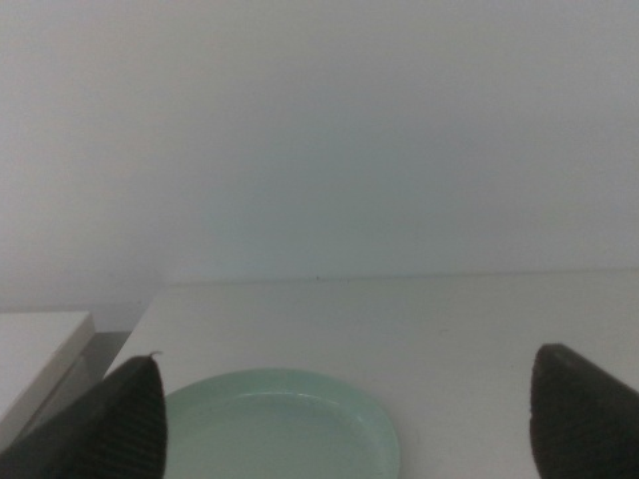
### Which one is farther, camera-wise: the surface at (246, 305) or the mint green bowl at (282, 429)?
surface at (246, 305)

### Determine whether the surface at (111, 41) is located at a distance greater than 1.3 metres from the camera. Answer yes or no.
no

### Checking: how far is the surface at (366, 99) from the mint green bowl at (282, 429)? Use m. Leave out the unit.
0.323

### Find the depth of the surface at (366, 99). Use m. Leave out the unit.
0.585

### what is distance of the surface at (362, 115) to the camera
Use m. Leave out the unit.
0.591

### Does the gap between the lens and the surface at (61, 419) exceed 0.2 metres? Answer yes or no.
no

